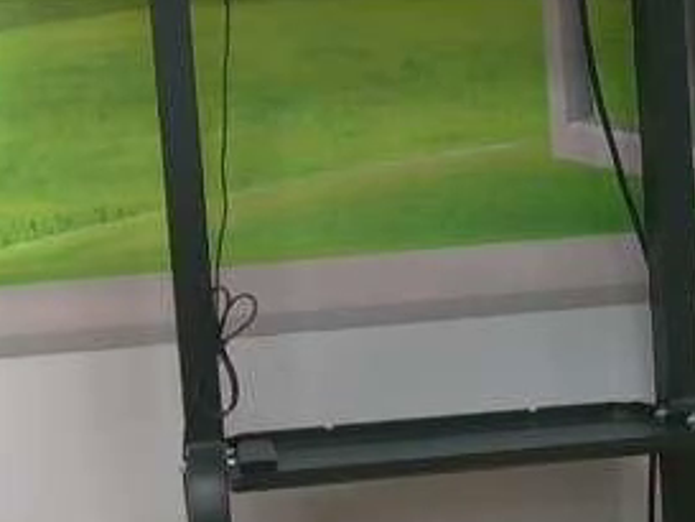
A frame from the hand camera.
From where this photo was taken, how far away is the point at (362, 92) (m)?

About 1.191 metres.

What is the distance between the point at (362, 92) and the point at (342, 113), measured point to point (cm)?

Estimated: 3.3 centimetres.

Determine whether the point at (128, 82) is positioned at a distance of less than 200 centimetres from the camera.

Yes.

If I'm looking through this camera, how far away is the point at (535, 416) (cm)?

Around 109.4 centimetres.

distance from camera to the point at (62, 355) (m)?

Looks like 1.148 metres.

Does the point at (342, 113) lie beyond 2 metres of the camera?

No.

